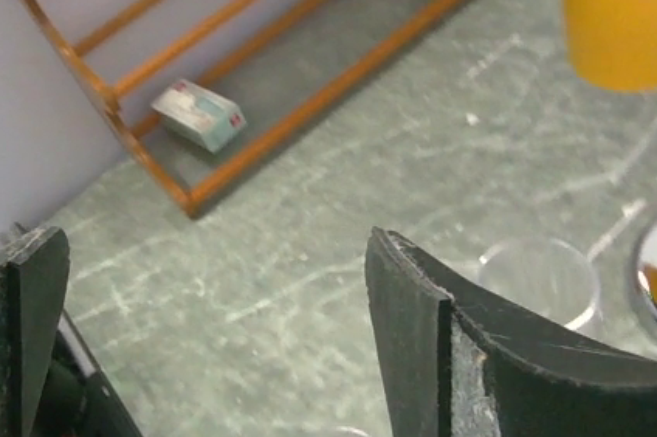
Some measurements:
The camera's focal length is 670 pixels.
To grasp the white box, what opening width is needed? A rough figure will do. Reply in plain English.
Just about 61 mm.

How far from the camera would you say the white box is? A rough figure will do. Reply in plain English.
Approximately 767 mm.

